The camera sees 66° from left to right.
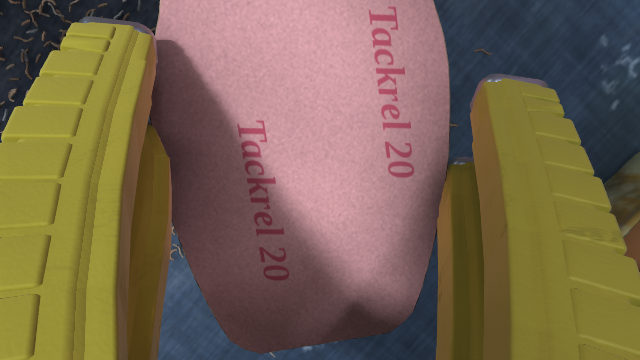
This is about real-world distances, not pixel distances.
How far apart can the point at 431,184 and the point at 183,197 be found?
7.8 cm

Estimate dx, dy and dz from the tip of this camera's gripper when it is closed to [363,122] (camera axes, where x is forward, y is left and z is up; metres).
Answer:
(0.004, -0.015, 0.000)

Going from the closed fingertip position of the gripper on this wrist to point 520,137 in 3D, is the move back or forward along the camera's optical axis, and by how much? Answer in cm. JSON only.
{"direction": "back", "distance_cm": 3.2}

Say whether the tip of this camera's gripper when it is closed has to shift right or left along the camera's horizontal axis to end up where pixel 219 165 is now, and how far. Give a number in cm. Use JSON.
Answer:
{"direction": "left", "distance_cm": 2.9}

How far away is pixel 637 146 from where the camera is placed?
0.873 ft

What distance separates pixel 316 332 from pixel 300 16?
100 millimetres

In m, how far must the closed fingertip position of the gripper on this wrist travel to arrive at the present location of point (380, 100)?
0.022

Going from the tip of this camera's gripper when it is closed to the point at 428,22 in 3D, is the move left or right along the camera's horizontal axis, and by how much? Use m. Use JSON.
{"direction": "right", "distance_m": 0.034}

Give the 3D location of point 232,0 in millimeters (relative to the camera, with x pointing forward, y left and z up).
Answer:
(142, 25, 52)

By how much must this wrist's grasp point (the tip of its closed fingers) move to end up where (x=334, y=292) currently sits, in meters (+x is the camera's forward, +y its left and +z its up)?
(0.014, -0.007, -0.054)

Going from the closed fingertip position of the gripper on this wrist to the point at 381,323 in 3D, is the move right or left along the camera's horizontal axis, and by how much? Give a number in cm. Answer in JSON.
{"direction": "right", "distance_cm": 2.3}

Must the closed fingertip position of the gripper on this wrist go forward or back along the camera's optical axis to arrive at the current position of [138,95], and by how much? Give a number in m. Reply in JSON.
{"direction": "back", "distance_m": 0.040}

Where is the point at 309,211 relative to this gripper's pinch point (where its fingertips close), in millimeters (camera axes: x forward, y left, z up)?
(8, 1, -27)

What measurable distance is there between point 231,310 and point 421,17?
0.357 feet

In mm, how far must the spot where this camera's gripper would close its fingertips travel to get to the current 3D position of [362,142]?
17

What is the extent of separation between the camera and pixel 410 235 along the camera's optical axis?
0.157 meters

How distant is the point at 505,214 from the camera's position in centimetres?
9.5

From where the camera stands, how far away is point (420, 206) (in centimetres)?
15.6

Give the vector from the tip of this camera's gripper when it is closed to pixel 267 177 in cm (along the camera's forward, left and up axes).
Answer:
(0.6, 1.4, -1.7)

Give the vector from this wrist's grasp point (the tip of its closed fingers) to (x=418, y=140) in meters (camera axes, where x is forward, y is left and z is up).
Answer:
(0.006, -0.033, -0.005)
